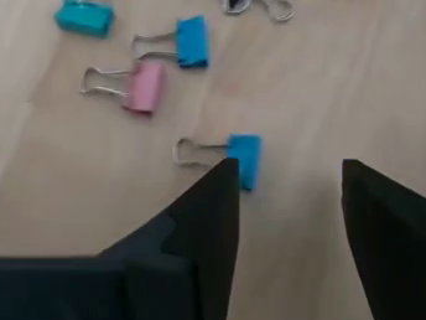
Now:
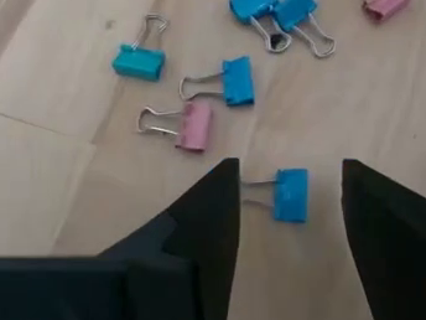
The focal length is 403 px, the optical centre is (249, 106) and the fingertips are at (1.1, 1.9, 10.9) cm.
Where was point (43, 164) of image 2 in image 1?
out of view
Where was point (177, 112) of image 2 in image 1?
[125, 71]
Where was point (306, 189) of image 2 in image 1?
[258, 156]
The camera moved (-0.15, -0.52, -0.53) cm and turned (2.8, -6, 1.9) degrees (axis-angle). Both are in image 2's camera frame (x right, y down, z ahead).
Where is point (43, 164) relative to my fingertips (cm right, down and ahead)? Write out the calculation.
Match in image 1: out of view, so can't triangulate
Depth by eye ≈ 12.7 cm
Right of the camera = (x − centre x) × depth ÷ focal length = (43 − 249) × 12.7 ÷ 403 = -6.5 cm
Down from the camera = (y − centre y) × depth ÷ focal length = (164 − 106) × 12.7 ÷ 403 = 1.8 cm
From the fingertips = (right, down, depth) − fingertips = (-6.5, 1.8, 12.7) − (1.1, 1.9, 10.9) = (-7.6, -0.1, 1.8) cm
If I closed now, would that point be between the fingertips? no
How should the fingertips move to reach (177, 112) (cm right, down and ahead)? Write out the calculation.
Match in image 1: (125, 71)
Lens distortion: small
With the camera's turn undone = (125, 71) rotated by (-2.8, 6, -1.9) degrees = (169, 95)
Shift in y = 95 − 112 = -17 px
Pixels from centre = 95 − 106 = -11 px
Depth = (focal length × move down − pixels from centre × move ahead) ÷ shift = (403 × (-0.52) − (-11) × (-0.53)) ÷ (-17) = (-209.56 − 5.83) ÷ (-17) = -215.39 ÷ (-17) = 12.7 cm
Right of the camera = (x − centre x) × depth ÷ focal length = (177 − 249) × 12.7 ÷ 403 = -2.3 cm
Down from the camera = (y − centre y) × depth ÷ focal length = (112 − 106) × 12.7 ÷ 403 = 0.2 cm
From the fingertips = (right, down, depth) − fingertips = (-2.3, 0.2, 12.7) − (1.1, 1.9, 10.9) = (-3.4, -1.7, 1.8) cm
If I closed now, would that point be between the fingertips? no
